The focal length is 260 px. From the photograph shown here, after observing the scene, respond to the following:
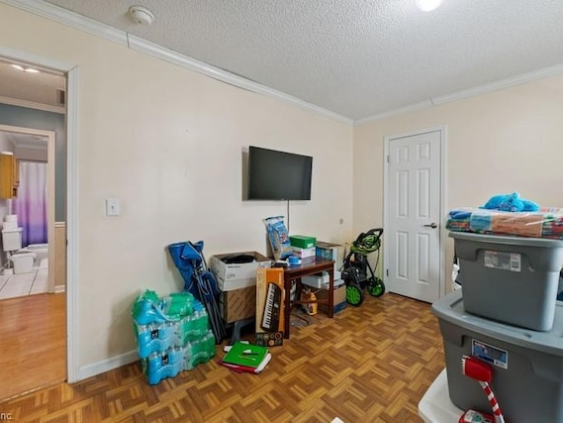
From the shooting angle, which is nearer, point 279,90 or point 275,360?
point 275,360

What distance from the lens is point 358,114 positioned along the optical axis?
372 cm

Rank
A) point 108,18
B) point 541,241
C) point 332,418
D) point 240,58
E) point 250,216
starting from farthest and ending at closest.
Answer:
point 250,216 > point 240,58 > point 108,18 > point 332,418 > point 541,241

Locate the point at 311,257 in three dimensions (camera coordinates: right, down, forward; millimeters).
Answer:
(341, 520, 2968)

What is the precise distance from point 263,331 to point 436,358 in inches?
57.2

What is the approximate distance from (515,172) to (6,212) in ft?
25.7

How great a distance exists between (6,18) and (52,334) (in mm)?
2585

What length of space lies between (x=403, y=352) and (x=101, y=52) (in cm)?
338

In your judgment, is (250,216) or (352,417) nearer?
(352,417)

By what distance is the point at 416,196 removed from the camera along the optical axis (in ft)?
10.9

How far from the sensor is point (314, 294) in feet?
9.81

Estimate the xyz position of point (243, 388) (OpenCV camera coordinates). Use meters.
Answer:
(-0.26, 1.21, 1.78)

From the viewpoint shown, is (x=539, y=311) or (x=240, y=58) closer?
(x=539, y=311)

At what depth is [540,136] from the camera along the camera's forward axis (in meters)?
2.49

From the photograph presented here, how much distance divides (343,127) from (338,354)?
3032 millimetres

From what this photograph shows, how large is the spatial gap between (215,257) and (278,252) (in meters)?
0.70

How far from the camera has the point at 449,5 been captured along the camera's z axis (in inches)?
65.1

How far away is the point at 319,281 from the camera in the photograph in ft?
9.58

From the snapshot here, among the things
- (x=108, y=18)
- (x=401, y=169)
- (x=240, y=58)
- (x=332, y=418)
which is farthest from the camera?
(x=401, y=169)

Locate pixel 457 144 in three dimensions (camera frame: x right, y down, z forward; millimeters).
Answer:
(2043, -779, 3003)

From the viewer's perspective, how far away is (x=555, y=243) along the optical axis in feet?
2.31

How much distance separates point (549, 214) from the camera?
2.46 ft

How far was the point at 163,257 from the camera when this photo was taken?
2.24 meters
